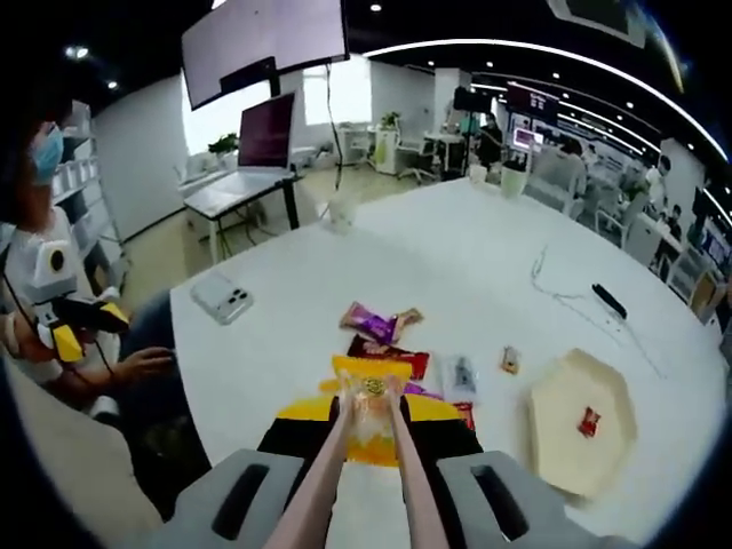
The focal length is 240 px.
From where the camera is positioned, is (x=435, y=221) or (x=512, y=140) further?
(x=512, y=140)

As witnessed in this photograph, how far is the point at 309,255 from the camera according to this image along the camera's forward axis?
47.0cm

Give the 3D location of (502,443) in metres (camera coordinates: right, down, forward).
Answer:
(0.143, 0.172, 0.190)

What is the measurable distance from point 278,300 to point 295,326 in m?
0.068

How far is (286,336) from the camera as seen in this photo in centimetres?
31.6

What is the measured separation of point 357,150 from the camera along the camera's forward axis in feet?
13.161

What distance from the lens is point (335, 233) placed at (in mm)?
539

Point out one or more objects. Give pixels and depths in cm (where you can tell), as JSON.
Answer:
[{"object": "laptop desk", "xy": [246, 183], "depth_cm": 58.6}, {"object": "cream hexagonal tray", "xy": [561, 440]}, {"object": "cup", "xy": [340, 212], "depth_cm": 50.8}, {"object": "yellow-wrapped snack", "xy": [368, 395], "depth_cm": 12.7}, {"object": "black pen", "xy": [606, 300]}, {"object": "phone", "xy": [223, 300], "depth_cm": 35.4}]

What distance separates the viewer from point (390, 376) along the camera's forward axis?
140mm

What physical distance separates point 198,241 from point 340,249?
2.587 m

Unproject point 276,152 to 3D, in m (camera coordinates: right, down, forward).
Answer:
(-0.262, -0.364, 0.568)

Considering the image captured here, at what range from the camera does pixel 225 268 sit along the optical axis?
1.467ft

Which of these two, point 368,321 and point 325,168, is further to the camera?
point 325,168

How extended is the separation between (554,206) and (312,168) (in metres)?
4.102

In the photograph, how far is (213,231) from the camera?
5.211 feet

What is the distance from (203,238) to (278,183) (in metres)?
2.408

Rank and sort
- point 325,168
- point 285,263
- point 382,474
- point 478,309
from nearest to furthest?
point 382,474
point 478,309
point 285,263
point 325,168

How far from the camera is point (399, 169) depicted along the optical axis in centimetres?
356.7
